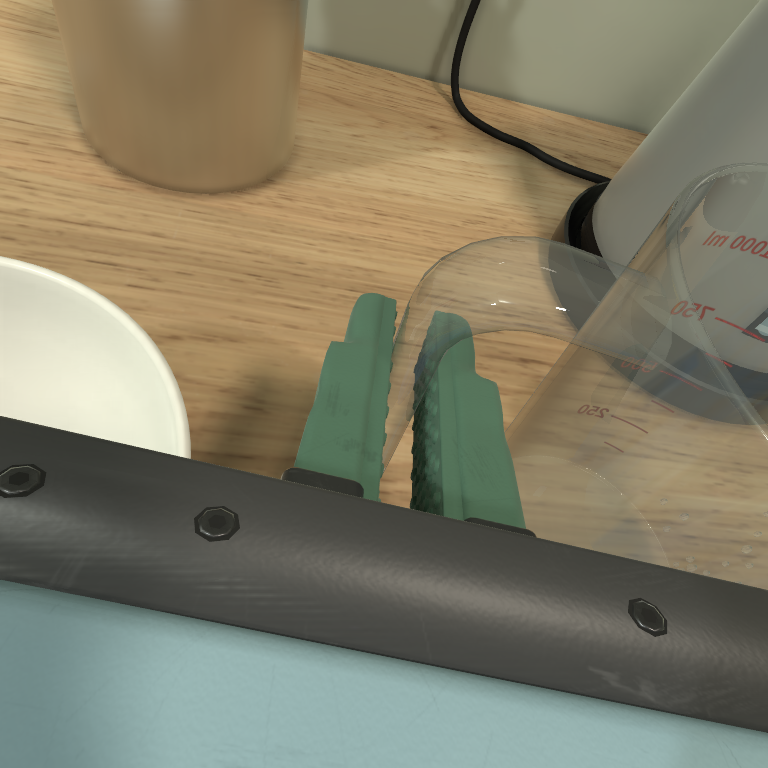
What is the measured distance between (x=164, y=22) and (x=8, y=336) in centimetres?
14.6

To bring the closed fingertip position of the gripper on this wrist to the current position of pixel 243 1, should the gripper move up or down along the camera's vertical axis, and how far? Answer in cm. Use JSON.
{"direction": "up", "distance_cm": 14.8}

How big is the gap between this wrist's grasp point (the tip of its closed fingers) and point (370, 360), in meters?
0.038

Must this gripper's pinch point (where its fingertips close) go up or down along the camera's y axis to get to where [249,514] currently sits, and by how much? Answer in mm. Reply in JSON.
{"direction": "down", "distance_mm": 28}

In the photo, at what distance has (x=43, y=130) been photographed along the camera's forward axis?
30.1 cm

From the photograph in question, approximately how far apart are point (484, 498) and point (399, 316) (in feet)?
0.660

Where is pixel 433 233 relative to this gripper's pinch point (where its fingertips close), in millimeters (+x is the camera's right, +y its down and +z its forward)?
(24, -77, 175)

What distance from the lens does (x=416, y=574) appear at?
0.197 feet

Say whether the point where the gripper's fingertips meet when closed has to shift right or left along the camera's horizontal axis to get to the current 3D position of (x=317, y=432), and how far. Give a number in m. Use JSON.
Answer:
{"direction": "left", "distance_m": 0.018}

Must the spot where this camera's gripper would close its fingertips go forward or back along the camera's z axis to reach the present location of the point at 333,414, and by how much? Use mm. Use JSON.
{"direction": "back", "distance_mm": 53}

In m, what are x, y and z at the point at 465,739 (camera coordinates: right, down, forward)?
(0.007, 0.030, 0.047)

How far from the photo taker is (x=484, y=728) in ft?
0.157

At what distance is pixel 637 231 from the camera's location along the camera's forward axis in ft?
0.902

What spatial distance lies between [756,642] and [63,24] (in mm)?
327

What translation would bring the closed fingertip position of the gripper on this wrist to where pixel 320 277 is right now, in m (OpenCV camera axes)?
(-0.040, -0.042, 0.135)

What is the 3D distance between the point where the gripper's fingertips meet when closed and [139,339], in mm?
80

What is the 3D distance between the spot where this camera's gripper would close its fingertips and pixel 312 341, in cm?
11.8

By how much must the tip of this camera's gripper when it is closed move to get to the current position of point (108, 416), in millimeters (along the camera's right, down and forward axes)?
(-100, 25, 34)

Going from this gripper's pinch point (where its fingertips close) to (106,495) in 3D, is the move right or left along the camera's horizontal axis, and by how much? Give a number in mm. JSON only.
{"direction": "left", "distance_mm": 36}

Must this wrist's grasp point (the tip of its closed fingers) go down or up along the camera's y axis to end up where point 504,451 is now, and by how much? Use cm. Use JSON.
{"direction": "down", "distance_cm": 2.7}
